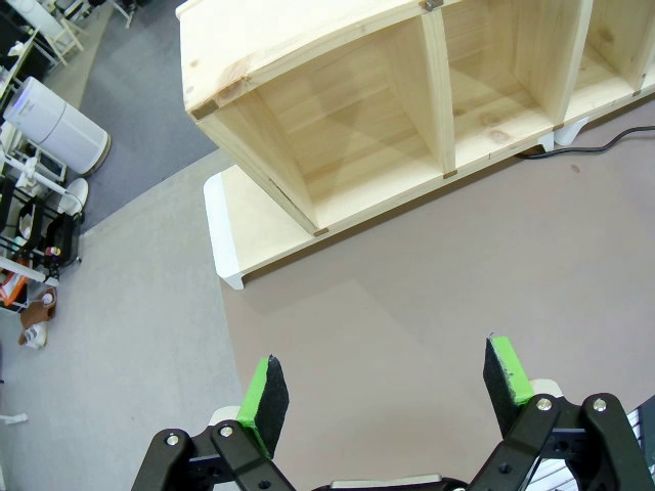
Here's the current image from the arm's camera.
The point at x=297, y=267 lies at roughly 1.9 ft from the camera.
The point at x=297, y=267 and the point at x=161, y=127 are 6.5 ft apart.
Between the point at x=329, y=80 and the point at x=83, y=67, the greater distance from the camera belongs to the point at x=83, y=67.
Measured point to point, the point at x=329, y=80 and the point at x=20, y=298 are 9.1 ft apart.
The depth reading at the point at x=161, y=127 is 6.8 ft.
